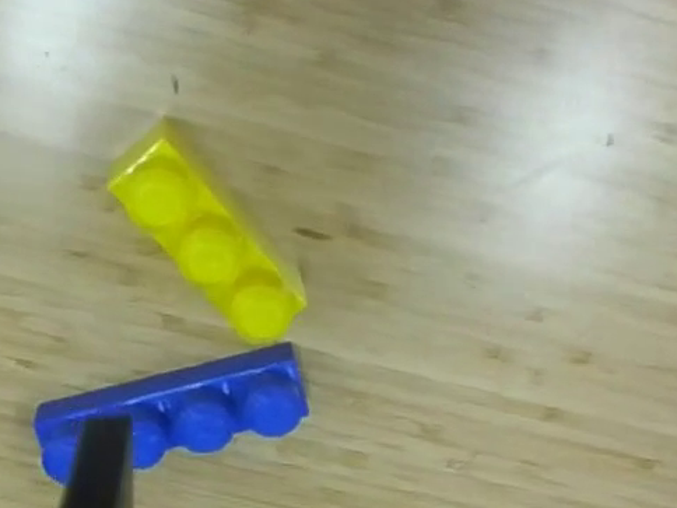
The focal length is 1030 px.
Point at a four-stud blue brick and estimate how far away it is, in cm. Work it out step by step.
Location: (193, 400)
Endpoints: (39, 447), (304, 383)
Span in pixels = √((304 - 39)² + (447 - 383)²) = 273 px
Real span ≈ 12.2 cm
Distance from the camera = focal length · real span / span in pixels = 1030 · 12.2 / 273 = 46.0 cm
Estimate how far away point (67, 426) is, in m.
0.465
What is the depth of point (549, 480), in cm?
51.3
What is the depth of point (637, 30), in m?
0.429
